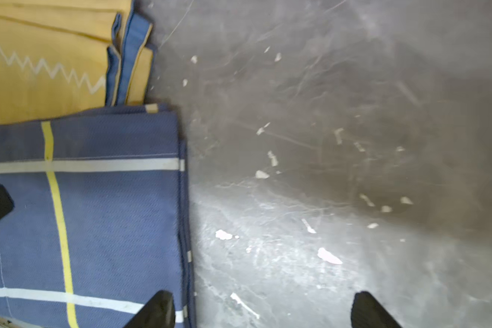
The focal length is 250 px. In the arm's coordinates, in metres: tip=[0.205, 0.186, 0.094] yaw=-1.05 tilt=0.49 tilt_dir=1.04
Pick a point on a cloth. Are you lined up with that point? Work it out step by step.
Cloth: at (90, 246)
Going straight down, the gripper lands at: (288, 230)
Error right in the image ≈ -0.160 m
Error up in the image ≈ -0.020 m
Image right, in the arm's axes = (cos(yaw), sin(yaw)) = (cos(-1.05), sin(-1.05)) = (0.498, -0.867)
Image up, in the arm's axes = (-sin(yaw), cos(yaw)) = (0.867, 0.498)
Move = error right × image right + error up × image up = -0.160 × (0.498, -0.867) + (-0.020) × (0.867, 0.498) = (-0.097, 0.129) m
Goal = tip + move = (0.205, 0.186) + (-0.097, 0.129) = (0.108, 0.315) m
Distance to move = √((-0.097)² + 0.129²) = 0.161 m
Lined up (within 0.02 m)? 0.161 ≥ 0.02, so no
